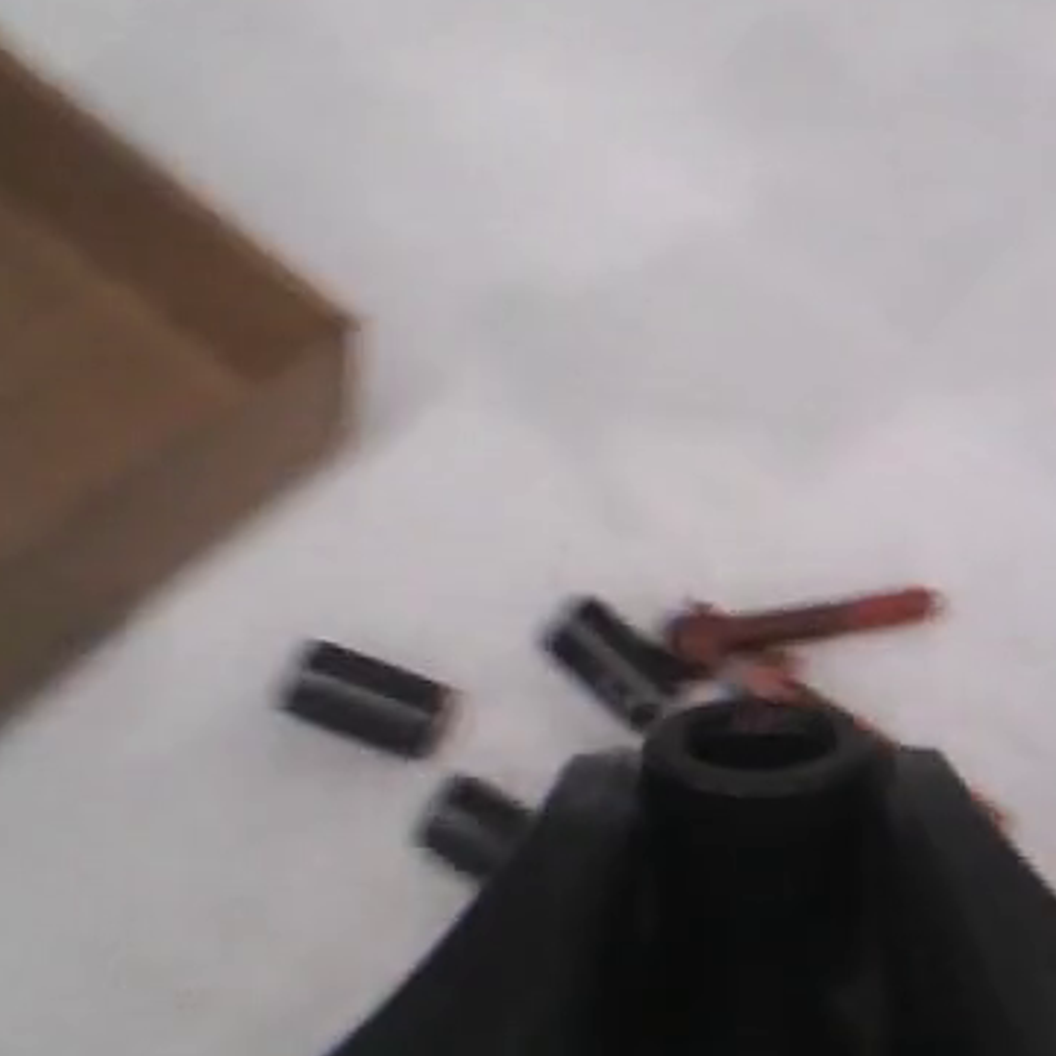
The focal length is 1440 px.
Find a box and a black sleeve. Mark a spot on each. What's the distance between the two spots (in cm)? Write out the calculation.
Box: at (1, 406), depth ≈ 35.3 cm
Black sleeve: at (755, 963), depth ≈ 10.2 cm
Offset across the image ≈ 18.5 cm
Depth offset = 35.3 − 10.2 = 25.1 cm
Total distance = √(offset across the image² + depth offset²) = √(18.5² + 25.1²) = 31.2 cm
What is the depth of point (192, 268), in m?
0.363
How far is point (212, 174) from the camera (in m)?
0.410
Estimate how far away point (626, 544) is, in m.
0.369
